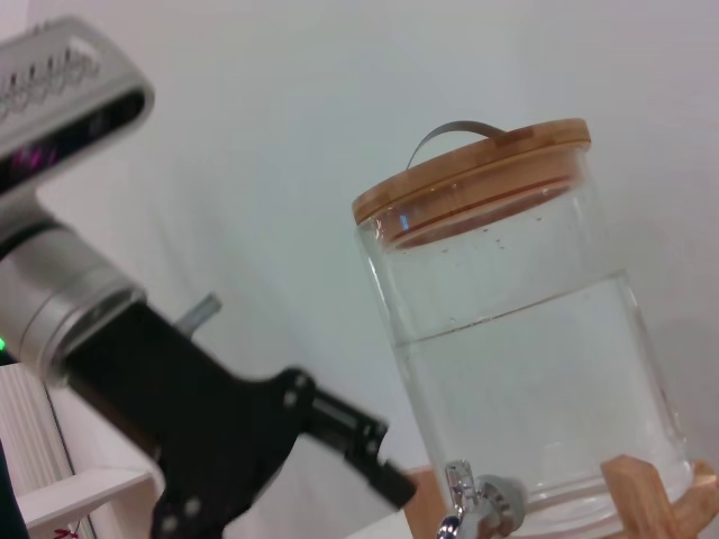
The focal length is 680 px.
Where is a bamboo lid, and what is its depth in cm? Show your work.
Position in the image: (498, 174)
Endpoints: (352, 212), (588, 133)
Size in pixels = √((588 − 352)² + (212 − 133)²) = 249 px
Real size ≈ 13.8 cm
Depth = focal length × real size / size in pixels = 680 × 13.8 / 249 = 37.7 cm
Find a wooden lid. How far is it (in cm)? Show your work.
Position in the image: (500, 151)
Endpoints: (461, 147), (481, 203)
Size in pixels = √((481 − 461)² + (203 − 147)²) = 59 px
Real size ≈ 3.1 cm
Depth = focal length × real size / size in pixels = 680 × 3.1 / 59 = 35.7 cm
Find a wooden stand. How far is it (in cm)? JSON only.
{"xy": [647, 515], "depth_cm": 32.9}
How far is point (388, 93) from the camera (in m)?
0.684
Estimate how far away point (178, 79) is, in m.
0.952
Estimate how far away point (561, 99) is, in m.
0.541
